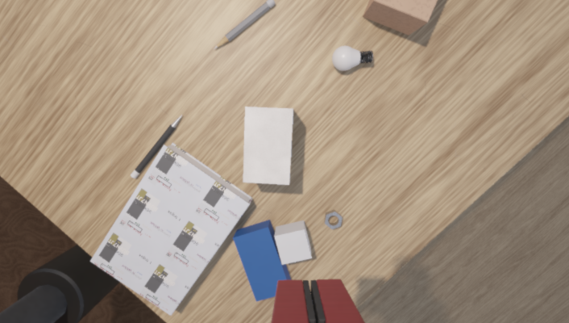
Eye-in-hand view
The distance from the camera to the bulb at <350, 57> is 38 cm.
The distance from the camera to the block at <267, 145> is 35 cm.
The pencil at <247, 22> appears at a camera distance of 39 cm.
